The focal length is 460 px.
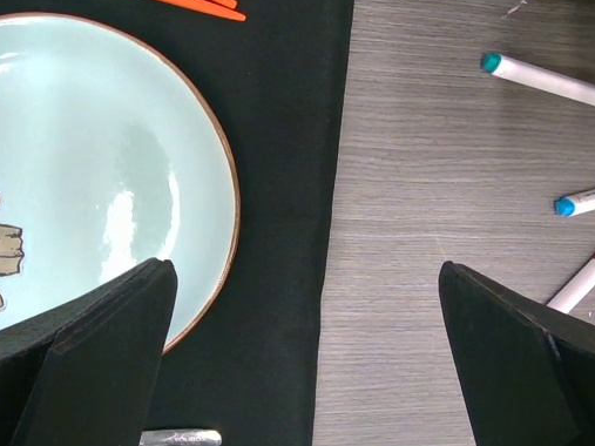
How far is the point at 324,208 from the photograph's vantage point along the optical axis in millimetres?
282

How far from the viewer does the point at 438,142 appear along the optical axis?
0.291 m

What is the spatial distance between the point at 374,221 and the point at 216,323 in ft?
0.381

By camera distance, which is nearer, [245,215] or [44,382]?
[44,382]

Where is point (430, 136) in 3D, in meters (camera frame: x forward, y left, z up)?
(0.291, -0.085, 0.055)

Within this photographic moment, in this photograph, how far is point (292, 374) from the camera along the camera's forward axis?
28.9cm

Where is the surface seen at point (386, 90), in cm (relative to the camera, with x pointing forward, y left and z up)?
(28.5, -5.6, 8.3)

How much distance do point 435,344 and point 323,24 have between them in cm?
21.7

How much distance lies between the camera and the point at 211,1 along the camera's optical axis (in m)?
0.262

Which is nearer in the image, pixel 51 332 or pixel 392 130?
pixel 51 332

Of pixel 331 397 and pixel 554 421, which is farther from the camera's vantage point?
pixel 331 397

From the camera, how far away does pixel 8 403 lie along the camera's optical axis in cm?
7.1

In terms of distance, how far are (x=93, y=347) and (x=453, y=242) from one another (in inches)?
9.83

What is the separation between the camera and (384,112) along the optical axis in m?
0.286

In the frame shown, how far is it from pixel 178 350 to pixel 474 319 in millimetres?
207

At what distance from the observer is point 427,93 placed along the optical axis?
287mm

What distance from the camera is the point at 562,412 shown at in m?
0.075
